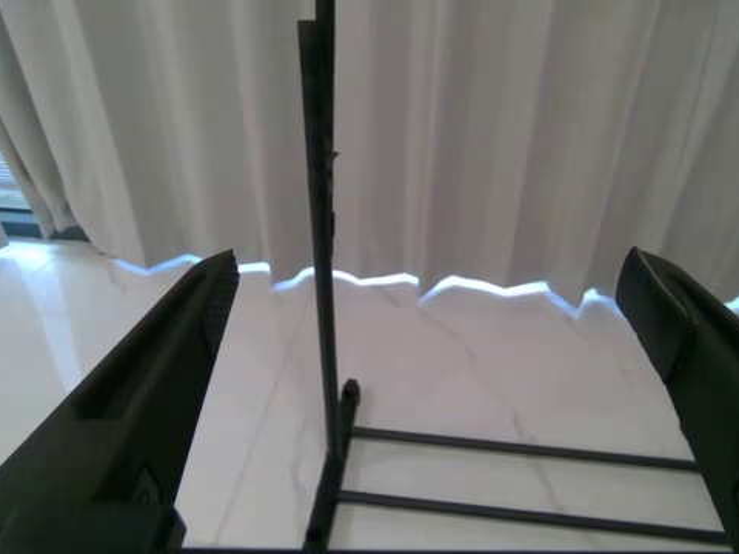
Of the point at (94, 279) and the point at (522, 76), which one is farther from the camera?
point at (94, 279)
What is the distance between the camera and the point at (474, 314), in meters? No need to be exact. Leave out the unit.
1.3
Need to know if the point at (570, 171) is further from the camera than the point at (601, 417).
yep
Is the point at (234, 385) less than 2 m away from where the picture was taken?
yep
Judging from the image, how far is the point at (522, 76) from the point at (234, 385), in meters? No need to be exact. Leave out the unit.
0.9
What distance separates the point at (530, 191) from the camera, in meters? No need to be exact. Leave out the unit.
1.3
